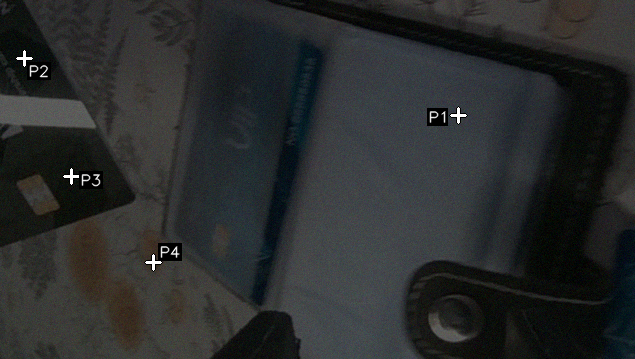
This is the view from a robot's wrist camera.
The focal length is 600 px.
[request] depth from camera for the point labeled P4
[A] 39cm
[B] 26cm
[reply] [B] 26cm
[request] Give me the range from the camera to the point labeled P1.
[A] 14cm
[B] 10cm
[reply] [A] 14cm
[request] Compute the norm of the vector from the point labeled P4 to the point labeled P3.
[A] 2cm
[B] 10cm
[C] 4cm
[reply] [B] 10cm
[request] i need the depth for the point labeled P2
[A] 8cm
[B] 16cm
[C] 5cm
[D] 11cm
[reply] [B] 16cm
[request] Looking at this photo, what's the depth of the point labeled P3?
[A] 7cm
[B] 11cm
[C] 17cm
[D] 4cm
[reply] [C] 17cm
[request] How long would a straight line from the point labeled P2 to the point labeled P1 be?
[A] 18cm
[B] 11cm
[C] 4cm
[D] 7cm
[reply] [B] 11cm
